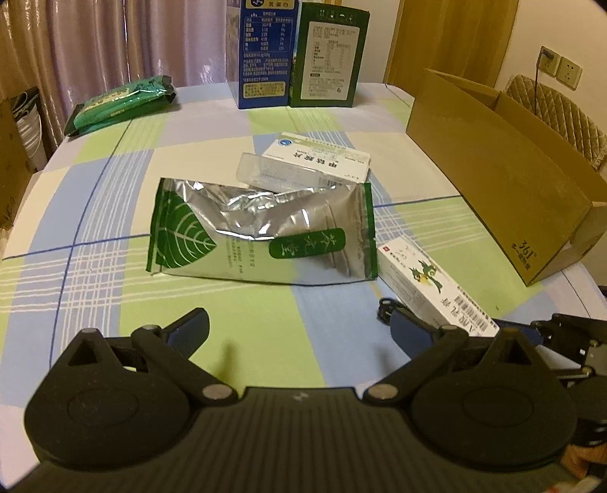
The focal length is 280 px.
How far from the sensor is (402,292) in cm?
22.9

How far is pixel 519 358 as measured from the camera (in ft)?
0.220

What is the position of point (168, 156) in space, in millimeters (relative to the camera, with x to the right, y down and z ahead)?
(-179, -118, 340)

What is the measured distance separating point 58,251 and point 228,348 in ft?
0.723

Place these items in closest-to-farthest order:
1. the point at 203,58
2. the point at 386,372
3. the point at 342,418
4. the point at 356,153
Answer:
the point at 342,418
the point at 386,372
the point at 356,153
the point at 203,58

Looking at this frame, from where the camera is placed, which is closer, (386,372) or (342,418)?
(342,418)

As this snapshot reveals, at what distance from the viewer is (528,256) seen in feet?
0.812

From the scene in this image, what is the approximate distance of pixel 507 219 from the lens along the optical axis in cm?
27.4

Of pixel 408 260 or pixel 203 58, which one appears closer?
pixel 408 260

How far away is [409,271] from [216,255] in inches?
6.09

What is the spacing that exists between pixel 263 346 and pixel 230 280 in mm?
64

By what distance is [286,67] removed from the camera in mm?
417

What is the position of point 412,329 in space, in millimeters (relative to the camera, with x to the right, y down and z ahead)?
(47, 36, 109)

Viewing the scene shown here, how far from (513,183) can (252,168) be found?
1.011ft

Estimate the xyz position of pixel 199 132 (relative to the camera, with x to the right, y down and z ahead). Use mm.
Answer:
(-153, -169, 386)

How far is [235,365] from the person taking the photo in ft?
0.606

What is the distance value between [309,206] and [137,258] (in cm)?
16.5

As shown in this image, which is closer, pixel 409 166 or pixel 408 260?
pixel 408 260

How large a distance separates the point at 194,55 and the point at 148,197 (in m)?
1.155

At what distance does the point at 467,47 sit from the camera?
1.979 ft

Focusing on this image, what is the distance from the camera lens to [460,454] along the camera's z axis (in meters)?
0.037

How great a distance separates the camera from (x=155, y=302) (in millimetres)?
208

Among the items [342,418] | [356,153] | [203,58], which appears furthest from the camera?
[203,58]
